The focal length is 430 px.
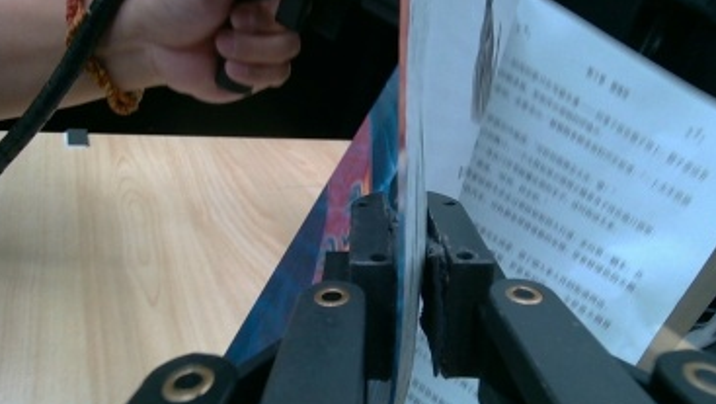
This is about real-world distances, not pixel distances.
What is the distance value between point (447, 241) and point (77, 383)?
10.35 inches

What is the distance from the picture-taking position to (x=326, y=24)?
0.227 m

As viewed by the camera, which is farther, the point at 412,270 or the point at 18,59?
the point at 18,59

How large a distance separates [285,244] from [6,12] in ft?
0.862

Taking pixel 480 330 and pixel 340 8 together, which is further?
pixel 340 8

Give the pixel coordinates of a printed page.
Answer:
(578, 188)

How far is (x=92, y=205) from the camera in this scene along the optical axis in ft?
1.310

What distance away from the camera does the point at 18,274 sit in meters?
0.308

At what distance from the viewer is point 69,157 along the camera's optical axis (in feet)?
1.524

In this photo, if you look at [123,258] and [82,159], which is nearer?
[123,258]

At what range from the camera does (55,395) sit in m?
0.240

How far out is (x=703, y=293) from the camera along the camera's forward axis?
0.287m

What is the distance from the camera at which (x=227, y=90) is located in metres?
0.266

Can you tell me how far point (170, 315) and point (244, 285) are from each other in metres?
0.062

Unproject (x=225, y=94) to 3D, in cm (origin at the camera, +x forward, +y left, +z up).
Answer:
(26.9, 8.3, 6.8)

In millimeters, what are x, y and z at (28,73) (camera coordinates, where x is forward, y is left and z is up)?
(262, 202, 79)

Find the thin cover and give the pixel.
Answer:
[404,80]

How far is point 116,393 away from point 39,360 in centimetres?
5.2

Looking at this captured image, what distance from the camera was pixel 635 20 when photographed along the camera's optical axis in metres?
1.516
